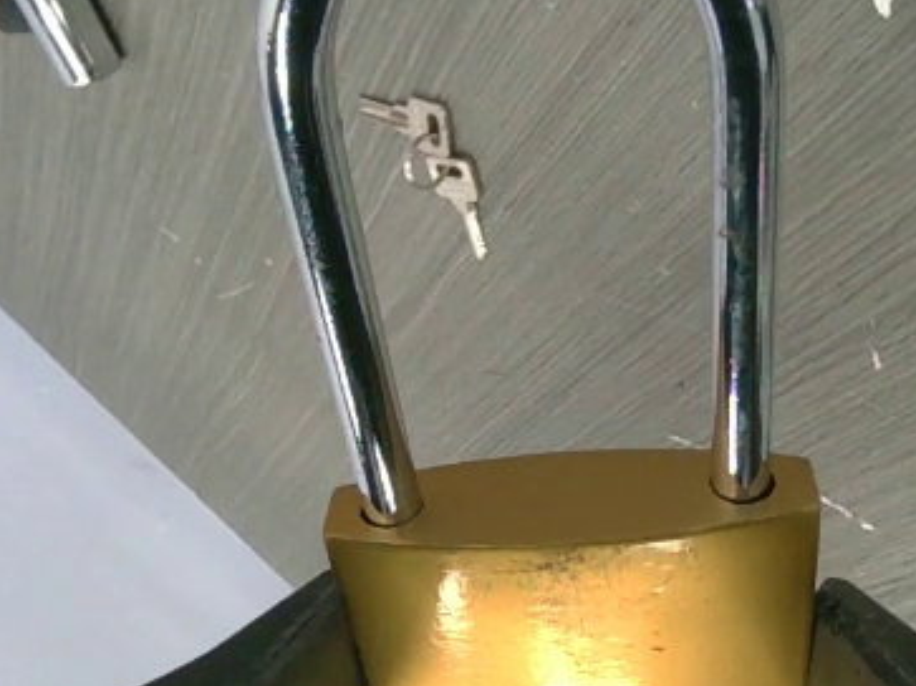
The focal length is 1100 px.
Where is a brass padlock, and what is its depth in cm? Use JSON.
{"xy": [576, 583], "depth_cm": 12.7}
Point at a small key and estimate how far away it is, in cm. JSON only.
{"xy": [450, 172], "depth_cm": 36.4}
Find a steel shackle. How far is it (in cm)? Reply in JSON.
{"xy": [733, 8], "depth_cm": 9.5}
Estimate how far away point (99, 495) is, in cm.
77.5
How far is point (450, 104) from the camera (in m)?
0.35
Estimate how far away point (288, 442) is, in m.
0.58
